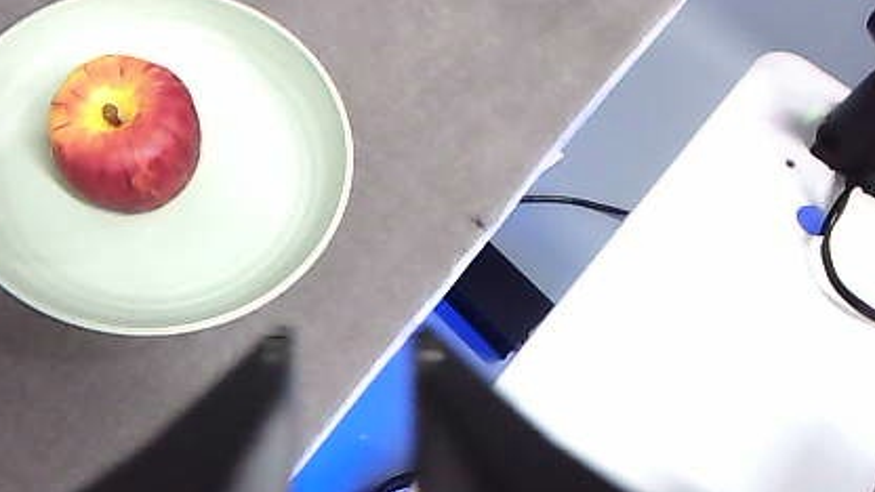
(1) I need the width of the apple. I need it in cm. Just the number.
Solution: 6.7
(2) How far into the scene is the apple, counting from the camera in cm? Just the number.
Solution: 43.2
